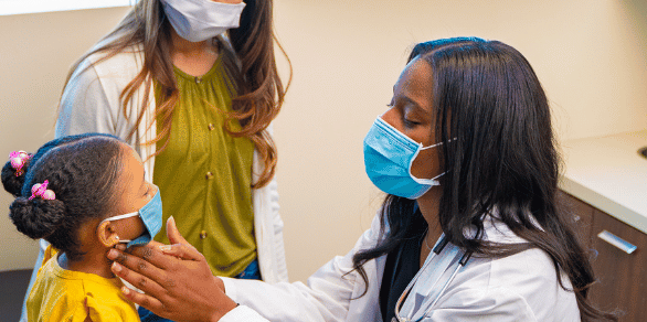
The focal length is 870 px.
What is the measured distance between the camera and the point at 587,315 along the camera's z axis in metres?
1.47

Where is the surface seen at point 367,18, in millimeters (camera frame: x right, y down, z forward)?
(125, -412, 2543)

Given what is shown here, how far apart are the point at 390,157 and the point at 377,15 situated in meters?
1.20

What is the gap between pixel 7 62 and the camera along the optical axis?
2.18 meters

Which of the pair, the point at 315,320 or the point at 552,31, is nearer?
the point at 315,320

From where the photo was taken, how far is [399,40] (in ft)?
8.52

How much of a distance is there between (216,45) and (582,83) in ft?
4.56

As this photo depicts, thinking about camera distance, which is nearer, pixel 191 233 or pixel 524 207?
pixel 524 207

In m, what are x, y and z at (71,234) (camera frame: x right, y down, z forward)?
(-0.39, 0.11, 1.34)

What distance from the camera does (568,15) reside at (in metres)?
2.76

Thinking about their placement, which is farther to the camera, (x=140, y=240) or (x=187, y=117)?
(x=187, y=117)

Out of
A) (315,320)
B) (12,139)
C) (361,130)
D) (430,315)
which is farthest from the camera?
(361,130)

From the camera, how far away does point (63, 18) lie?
2.21 metres

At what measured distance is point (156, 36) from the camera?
5.86 feet

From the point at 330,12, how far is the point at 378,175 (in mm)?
1120

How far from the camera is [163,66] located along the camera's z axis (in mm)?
1787

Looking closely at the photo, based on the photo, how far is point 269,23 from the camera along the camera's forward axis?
1917 millimetres

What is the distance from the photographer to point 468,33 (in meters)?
2.70

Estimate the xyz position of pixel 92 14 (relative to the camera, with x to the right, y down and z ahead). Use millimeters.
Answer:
(-596, -377, 2243)

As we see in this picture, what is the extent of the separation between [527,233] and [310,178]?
51.6 inches

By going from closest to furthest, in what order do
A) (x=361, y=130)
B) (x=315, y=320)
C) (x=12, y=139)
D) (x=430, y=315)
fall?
(x=430, y=315) → (x=315, y=320) → (x=12, y=139) → (x=361, y=130)

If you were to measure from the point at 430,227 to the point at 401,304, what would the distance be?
15 centimetres

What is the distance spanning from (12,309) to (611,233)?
1.58 m
